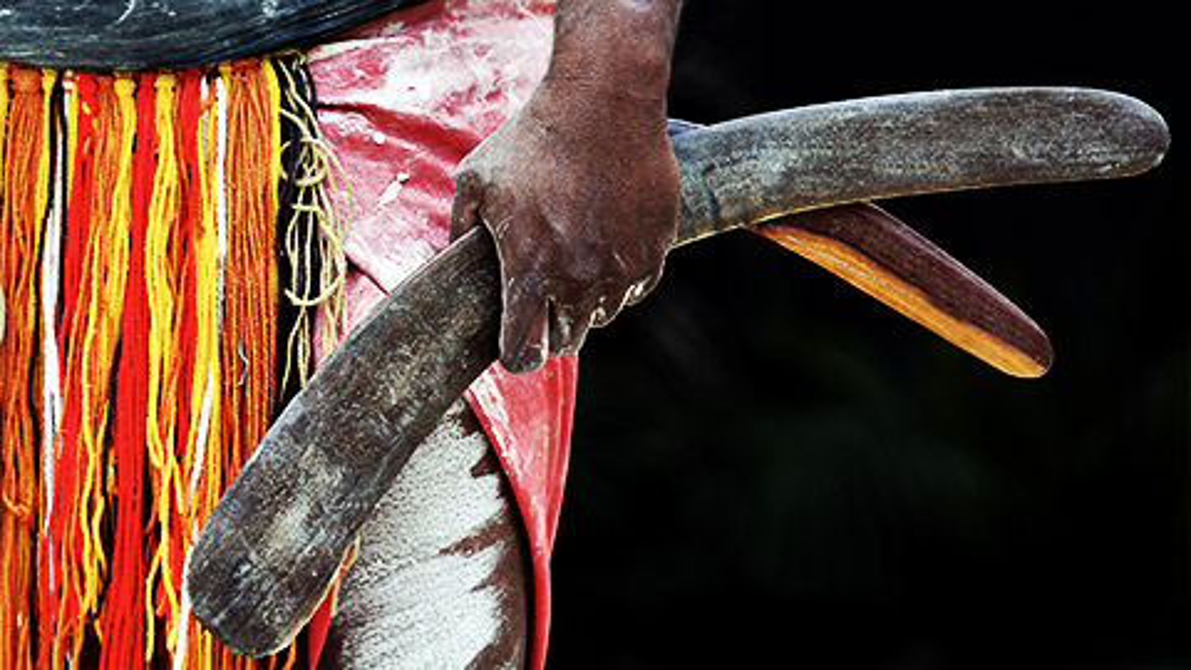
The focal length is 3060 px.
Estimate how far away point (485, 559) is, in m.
1.499
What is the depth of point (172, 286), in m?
1.467
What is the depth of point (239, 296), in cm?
146.3
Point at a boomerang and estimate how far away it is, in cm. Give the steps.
Pixel: (723, 194)
Edges: (194, 552), (1125, 98)
Apparent size = √((1125 - 194)² + (552 - 98)²) = 1036 px
Physical size ≈ 47.0 cm
Distance from the camera = focal length × physical size / apparent size = 3060 × 47.0 / 1036 = 138.8 cm
